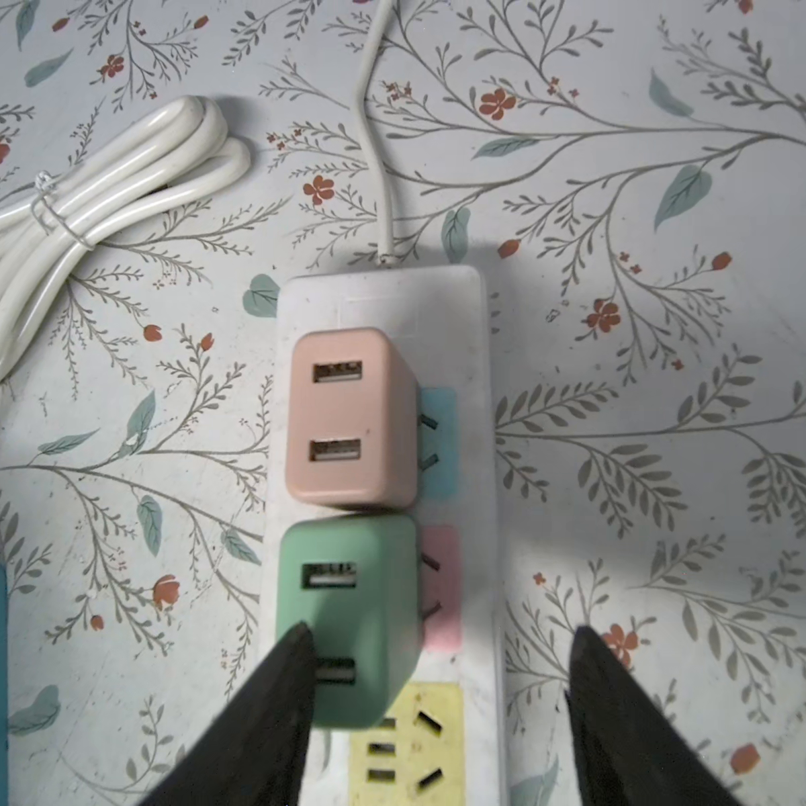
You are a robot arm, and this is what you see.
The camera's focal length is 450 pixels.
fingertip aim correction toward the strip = 14 mm to the right, 40 mm up.
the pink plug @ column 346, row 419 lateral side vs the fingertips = Left.
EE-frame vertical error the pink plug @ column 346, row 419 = 34 mm up.
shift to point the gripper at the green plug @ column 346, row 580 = 20 mm to the left, 8 mm up.
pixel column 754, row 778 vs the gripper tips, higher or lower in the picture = Lower.
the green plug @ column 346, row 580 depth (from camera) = 100 mm.
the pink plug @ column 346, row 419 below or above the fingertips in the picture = Above.
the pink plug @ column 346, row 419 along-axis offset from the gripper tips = 32 mm.
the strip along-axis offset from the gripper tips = 89 mm.
